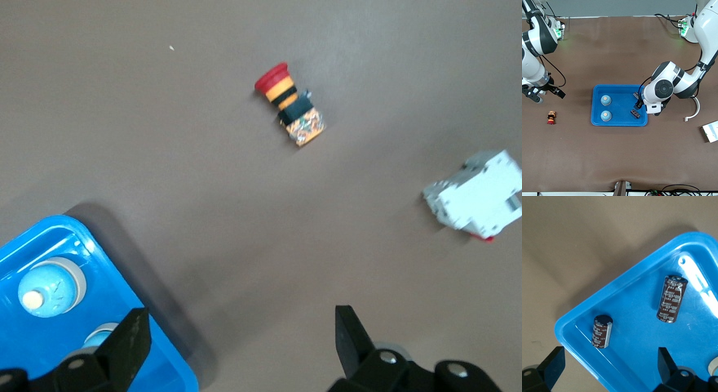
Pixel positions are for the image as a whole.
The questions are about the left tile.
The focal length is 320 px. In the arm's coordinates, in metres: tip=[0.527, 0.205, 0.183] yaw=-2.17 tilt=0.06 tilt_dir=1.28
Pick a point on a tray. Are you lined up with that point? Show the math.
Tray: pixel (106, 277)
Spot straight below the gripper: (260, 227)
Gap right in the image: about -0.181 m
Gap up in the image: about -0.058 m
Image right, in the arm's axes = (cos(yaw), sin(yaw)) = (cos(-2.17), sin(-2.17)) = (-0.564, -0.826)
Image up, in the arm's axes = (-sin(yaw), cos(yaw)) = (0.826, -0.564)
Move = gap right * image right + gap up * image up = -0.181 * (-0.564, -0.826) + (-0.058) * (0.826, -0.564) = (0.054, 0.182) m
New position = tip + move = (0.527, 0.205) + (0.054, 0.182) = (0.581, 0.387) m
Distance to move = sqrt(0.054^2 + 0.182^2) = 0.190 m
Lined up (within 0.02 m)? 0.190 >= 0.02, so no
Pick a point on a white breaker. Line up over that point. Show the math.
White breaker: pixel (478, 196)
Spot straight below the gripper: (260, 227)
Gap right in the image: about 0.214 m
Gap up in the image: about 0.037 m
Image right, in the arm's axes = (cos(yaw), sin(yaw)) = (cos(-2.17), sin(-2.17)) = (-0.564, -0.826)
Image up, in the arm's axes = (-sin(yaw), cos(yaw)) = (0.826, -0.564)
Move = gap right * image right + gap up * image up = 0.214 * (-0.564, -0.826) + 0.037 * (0.826, -0.564) = (-0.090, -0.198) m
New position = tip + move = (0.527, 0.205) + (-0.090, -0.198) = (0.437, 0.007) m
Distance to move = sqrt((-0.090)^2 + (-0.198)^2) = 0.217 m
Lined up to begin with (within 0.02 m)? 0.217 >= 0.02, so no
